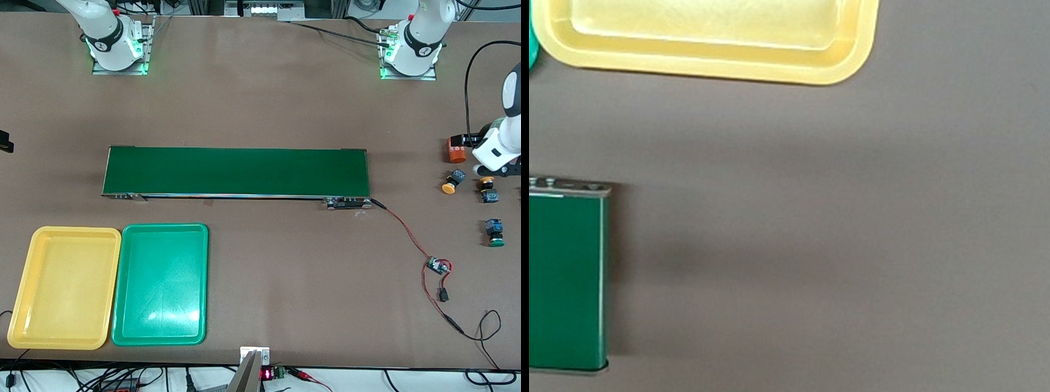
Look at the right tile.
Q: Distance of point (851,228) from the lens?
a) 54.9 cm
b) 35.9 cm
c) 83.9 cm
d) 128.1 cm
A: a
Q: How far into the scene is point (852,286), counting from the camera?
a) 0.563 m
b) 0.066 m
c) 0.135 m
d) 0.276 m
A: a
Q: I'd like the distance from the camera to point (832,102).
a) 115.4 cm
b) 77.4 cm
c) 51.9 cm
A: c
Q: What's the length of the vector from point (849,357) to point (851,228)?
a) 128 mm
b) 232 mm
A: a
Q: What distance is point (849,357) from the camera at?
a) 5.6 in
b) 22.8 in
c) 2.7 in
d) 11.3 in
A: b
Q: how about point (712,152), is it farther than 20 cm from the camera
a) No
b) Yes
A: b
